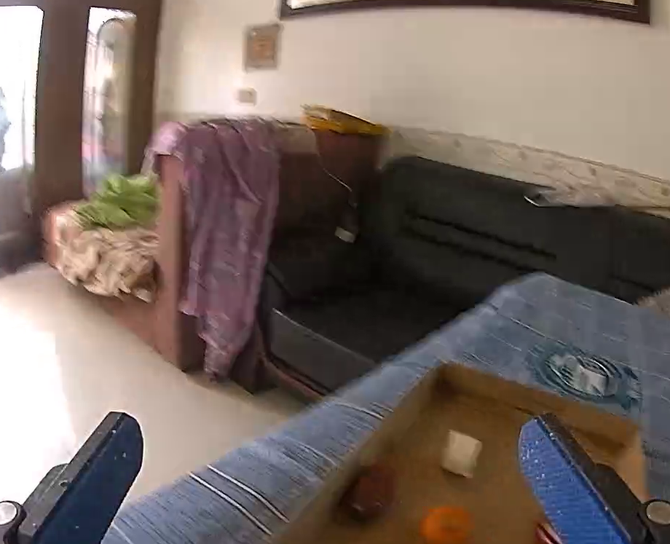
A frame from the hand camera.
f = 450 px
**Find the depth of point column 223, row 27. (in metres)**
~2.58 m

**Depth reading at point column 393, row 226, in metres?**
~1.71 m

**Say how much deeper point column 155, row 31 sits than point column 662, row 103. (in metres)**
~1.70 m

